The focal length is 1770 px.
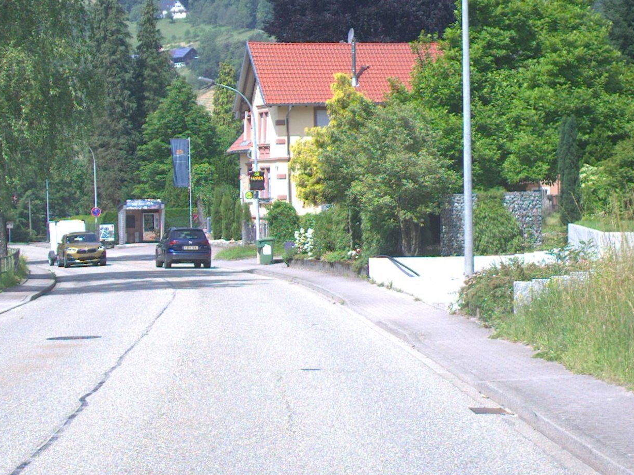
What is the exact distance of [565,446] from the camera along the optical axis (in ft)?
41.2

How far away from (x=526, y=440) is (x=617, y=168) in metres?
35.0

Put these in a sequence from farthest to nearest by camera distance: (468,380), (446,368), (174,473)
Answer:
(446,368), (468,380), (174,473)

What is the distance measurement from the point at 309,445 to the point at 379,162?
34.5 m

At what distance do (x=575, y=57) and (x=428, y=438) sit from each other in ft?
141

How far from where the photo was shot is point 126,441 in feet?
42.1

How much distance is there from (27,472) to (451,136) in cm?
3704

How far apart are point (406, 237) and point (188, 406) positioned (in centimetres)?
3375

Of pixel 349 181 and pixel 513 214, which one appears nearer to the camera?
pixel 513 214

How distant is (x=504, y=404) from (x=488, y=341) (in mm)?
7427

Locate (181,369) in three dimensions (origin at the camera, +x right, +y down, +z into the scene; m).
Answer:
(-1.49, 1.45, 19.38)

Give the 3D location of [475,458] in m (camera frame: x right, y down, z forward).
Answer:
(1.07, 1.48, 11.92)

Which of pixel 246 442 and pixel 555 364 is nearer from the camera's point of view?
pixel 246 442

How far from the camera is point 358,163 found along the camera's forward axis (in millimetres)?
51101

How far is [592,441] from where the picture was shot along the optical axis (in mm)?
12017

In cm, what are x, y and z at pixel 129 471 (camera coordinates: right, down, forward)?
(-119, 148, 1120)

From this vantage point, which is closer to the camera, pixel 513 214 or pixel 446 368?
pixel 446 368

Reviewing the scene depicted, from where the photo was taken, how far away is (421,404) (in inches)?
612

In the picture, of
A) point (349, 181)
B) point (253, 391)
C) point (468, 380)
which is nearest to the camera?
point (253, 391)

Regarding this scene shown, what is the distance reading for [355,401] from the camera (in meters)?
15.7

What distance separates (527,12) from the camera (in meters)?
56.5

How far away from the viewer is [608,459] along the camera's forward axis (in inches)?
447

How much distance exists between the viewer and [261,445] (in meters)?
12.6
